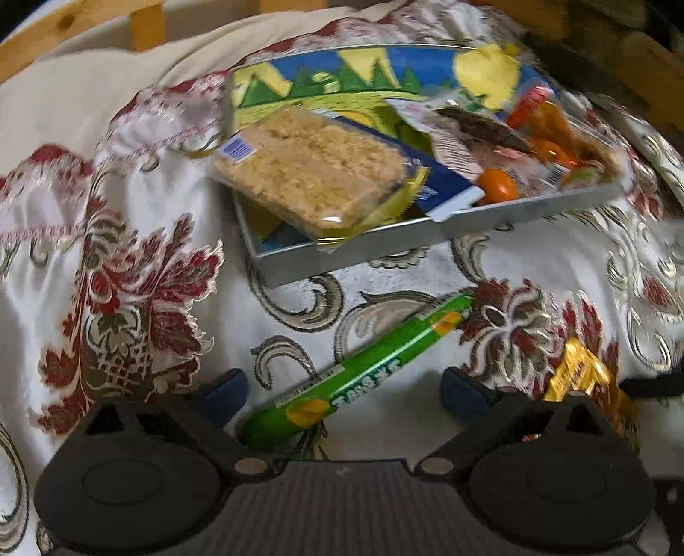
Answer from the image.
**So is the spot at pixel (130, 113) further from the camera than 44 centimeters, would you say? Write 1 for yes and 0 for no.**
0

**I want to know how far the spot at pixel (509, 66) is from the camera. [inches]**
Looks like 11.1 inches.

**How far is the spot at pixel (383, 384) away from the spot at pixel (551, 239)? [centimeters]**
Just about 16.0 centimeters.

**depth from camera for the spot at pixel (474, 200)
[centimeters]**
That's 17.2 centimeters.

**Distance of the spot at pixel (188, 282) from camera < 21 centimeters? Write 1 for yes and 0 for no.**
1

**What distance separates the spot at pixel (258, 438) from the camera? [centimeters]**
The camera is 12.7 centimeters from the spot at pixel (258, 438).

